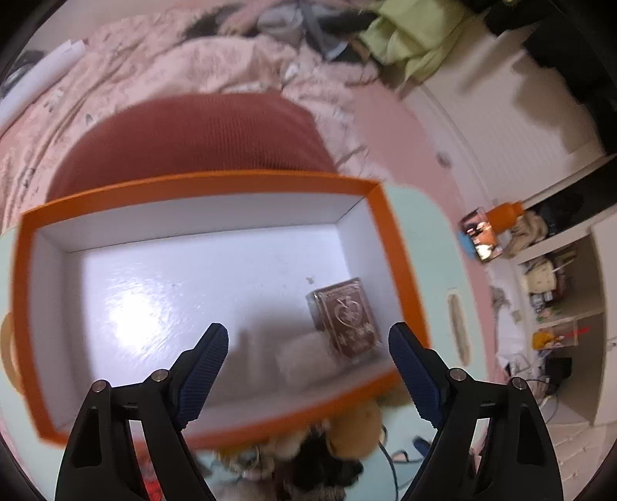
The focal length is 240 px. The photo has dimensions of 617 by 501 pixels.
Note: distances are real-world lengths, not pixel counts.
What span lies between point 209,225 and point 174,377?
11.0 centimetres

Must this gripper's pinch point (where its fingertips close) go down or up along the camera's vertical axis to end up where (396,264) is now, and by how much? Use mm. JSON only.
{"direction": "up", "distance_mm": 32}

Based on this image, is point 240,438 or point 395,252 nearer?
point 240,438

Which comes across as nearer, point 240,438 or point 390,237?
point 240,438

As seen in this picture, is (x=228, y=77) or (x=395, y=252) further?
(x=228, y=77)

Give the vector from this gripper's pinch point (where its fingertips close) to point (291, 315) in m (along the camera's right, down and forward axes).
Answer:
(-0.012, 0.004, 0.035)

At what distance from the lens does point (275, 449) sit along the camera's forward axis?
0.110 m

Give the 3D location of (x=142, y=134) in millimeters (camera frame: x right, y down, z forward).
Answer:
(-142, -109, 145)

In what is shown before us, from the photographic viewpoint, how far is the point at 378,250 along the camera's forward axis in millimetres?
162

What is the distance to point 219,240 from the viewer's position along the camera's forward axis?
16.2 cm

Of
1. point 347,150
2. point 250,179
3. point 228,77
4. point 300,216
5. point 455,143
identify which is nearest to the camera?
point 250,179

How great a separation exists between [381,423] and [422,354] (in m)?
0.099

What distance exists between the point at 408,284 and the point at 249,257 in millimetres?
110

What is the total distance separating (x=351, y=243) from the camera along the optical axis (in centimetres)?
18.7

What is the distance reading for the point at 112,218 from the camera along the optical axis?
4.19 inches

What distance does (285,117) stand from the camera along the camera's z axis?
220mm

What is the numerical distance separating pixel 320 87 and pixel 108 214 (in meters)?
0.452

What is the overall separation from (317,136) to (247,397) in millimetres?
273

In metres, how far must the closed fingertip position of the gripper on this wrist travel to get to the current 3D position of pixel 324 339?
0.039

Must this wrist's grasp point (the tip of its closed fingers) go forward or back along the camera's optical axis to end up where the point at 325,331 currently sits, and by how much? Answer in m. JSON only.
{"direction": "forward", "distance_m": 0.031}

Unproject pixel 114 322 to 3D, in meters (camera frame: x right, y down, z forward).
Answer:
(-0.130, 0.041, 0.116)

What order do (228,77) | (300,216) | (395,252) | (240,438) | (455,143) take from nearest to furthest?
1. (240,438)
2. (395,252)
3. (300,216)
4. (228,77)
5. (455,143)

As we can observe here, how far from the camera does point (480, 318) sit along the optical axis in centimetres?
50.3

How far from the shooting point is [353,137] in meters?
0.419

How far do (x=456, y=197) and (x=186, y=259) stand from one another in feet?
2.507

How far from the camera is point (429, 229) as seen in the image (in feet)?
0.859

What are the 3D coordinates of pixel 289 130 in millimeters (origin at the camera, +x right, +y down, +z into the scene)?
(-19, -132, 213)
